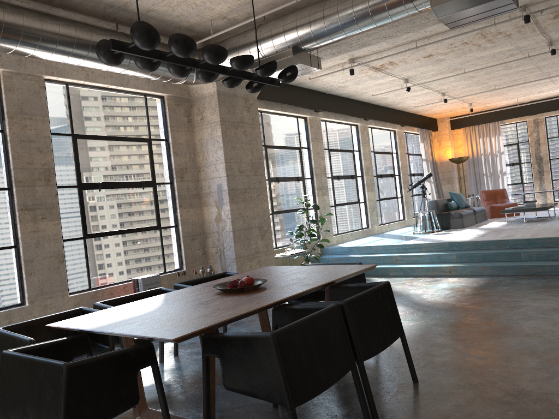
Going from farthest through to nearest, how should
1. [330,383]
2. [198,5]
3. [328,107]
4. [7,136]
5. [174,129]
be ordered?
[328,107] → [174,129] → [198,5] → [7,136] → [330,383]

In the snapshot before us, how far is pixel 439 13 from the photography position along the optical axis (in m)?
4.72

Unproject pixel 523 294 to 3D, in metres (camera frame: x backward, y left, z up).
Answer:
(-5.81, -2.93, -1.02)

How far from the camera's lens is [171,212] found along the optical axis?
6.95 meters

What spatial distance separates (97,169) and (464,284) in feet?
17.0

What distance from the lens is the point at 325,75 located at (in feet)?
27.6

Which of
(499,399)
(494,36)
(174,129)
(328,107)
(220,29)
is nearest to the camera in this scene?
(499,399)

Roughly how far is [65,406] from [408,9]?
14.9ft

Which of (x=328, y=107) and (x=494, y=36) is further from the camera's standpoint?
(x=328, y=107)

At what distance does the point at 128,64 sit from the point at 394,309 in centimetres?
418

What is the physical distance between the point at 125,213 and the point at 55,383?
13.7 ft

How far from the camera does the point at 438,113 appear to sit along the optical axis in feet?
47.8

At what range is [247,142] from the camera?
7.43 meters

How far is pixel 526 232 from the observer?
27.3 ft

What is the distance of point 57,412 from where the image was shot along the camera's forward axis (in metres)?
2.31

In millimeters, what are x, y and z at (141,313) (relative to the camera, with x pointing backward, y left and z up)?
(-3290, 940, -707)

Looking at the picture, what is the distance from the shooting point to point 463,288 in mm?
6565

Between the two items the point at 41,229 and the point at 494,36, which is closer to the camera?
the point at 41,229

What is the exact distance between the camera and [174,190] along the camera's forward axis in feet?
23.0

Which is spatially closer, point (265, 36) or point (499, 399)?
point (499, 399)

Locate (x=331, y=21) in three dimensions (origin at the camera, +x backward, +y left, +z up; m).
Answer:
(-5.25, -0.56, 2.04)

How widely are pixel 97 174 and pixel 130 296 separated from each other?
7.55ft

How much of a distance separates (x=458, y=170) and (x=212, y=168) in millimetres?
11120
